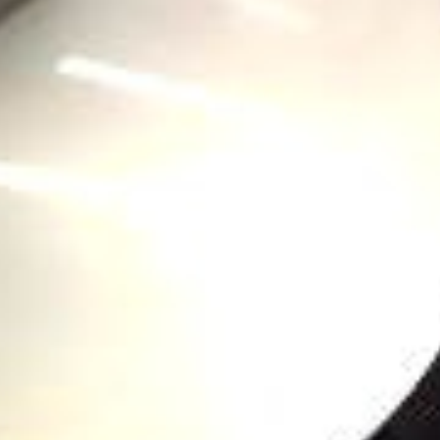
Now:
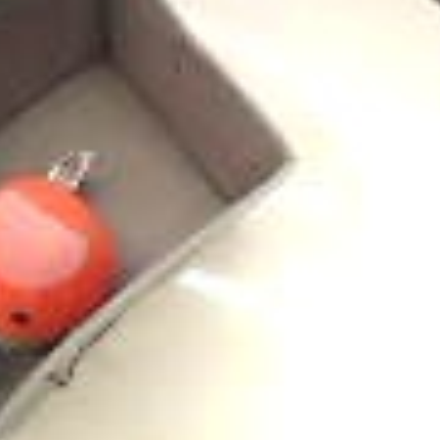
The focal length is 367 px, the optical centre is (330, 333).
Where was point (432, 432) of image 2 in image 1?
[313, 210]
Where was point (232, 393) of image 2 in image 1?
[35, 143]
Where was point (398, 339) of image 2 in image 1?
[249, 89]
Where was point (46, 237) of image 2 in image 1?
out of view
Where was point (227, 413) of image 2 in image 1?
[28, 166]
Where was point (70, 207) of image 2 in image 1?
out of view
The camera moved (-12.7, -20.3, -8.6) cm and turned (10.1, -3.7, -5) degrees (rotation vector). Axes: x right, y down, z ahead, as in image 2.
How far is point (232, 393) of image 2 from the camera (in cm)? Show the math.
Match in image 1: (35, 143)
Lens distortion: too large to triangulate
Depth ~ 37.1 cm
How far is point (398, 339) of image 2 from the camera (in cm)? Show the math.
Match in image 1: (249, 89)
Lens distortion: too large to triangulate
Depth ~ 46.2 cm
